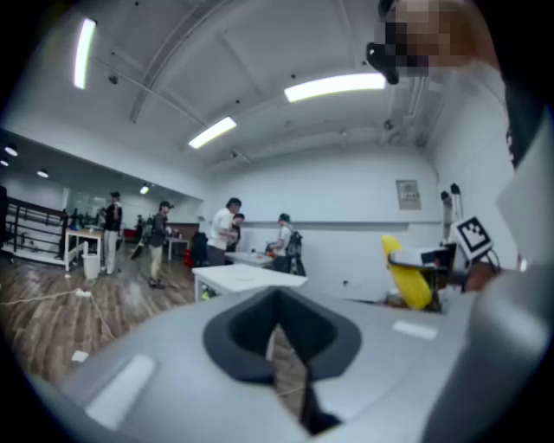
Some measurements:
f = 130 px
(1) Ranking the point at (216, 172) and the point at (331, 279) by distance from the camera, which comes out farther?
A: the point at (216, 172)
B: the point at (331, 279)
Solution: A
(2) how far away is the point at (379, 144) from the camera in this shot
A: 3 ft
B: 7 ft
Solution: B
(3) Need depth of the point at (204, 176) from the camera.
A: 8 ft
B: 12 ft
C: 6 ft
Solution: B
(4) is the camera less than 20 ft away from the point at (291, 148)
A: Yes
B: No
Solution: A
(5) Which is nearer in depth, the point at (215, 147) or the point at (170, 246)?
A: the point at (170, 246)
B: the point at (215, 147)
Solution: B
